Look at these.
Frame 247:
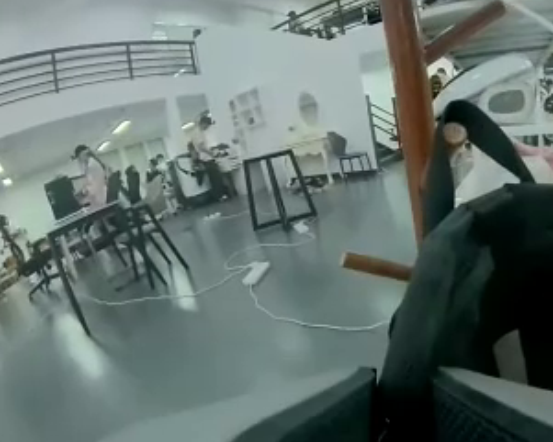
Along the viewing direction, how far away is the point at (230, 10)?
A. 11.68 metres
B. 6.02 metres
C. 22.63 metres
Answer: B
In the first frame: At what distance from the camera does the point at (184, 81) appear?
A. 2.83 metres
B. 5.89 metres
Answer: B
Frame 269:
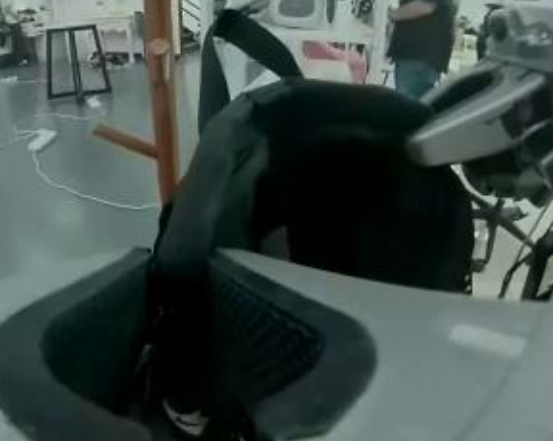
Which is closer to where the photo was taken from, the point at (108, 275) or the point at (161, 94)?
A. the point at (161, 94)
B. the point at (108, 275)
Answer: B
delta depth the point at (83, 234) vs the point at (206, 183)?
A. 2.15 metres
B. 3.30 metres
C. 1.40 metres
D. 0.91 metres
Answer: D
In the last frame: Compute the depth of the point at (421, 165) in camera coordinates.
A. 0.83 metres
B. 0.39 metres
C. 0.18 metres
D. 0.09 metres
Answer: C
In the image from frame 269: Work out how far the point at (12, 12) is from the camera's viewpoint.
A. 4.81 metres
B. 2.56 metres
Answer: B
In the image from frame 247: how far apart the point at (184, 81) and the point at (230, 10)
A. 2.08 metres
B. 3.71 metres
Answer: A
